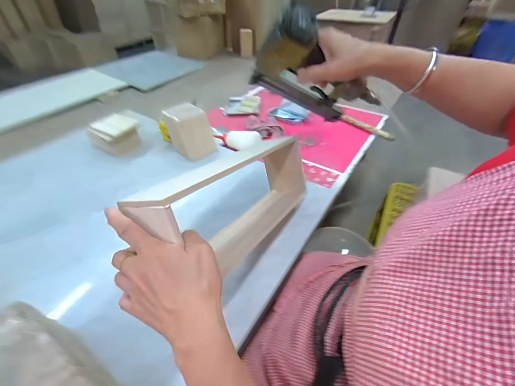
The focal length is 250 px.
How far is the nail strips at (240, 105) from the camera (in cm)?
96.3
